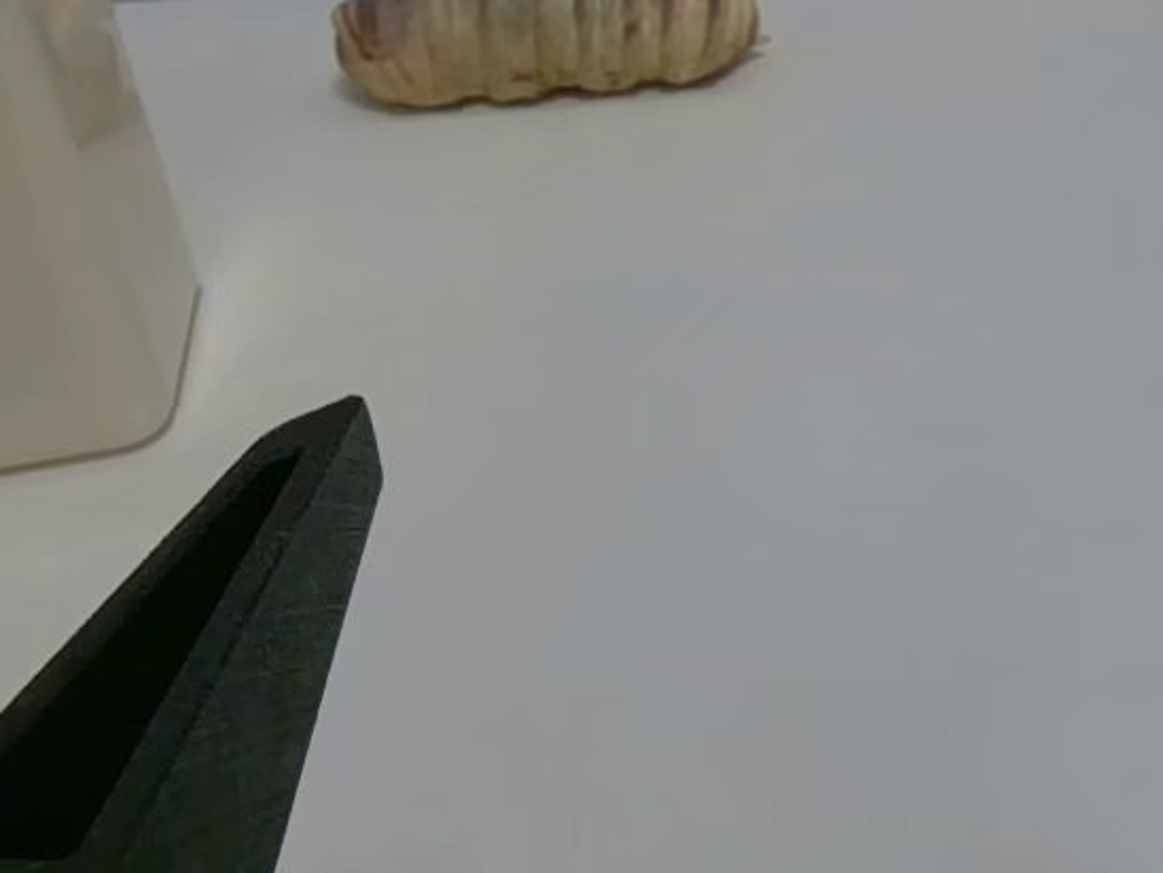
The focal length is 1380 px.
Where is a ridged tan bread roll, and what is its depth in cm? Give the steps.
Position in the image: (592, 22)
Opposite edges: (335, 42), (755, 3)
Size in the image = sqrt((755 - 335)^2 + (42 - 3)^2) = 422 px
Physical size: about 15.0 cm
Depth = focal length * physical size / size in the image = 1380 * 15.0 / 422 = 49.1 cm
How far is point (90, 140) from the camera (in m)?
0.321
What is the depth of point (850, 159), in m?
0.452
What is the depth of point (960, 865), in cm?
23.2
